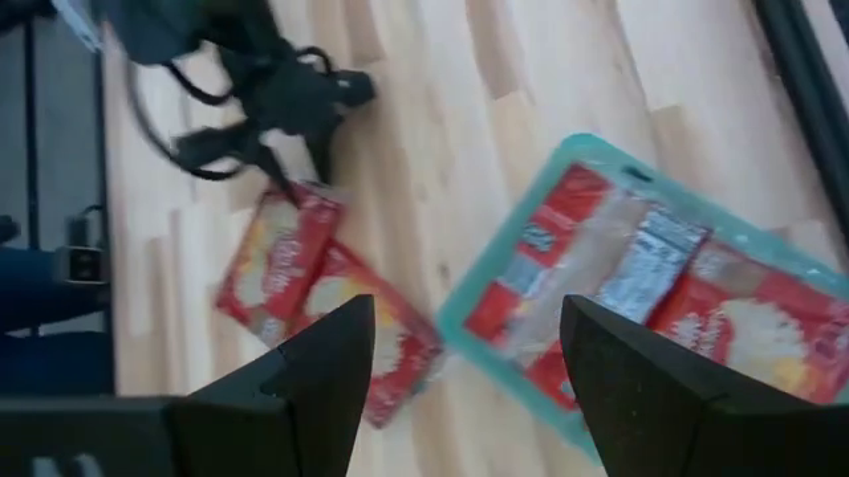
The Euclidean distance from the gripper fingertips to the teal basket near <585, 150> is 10.0 inches.
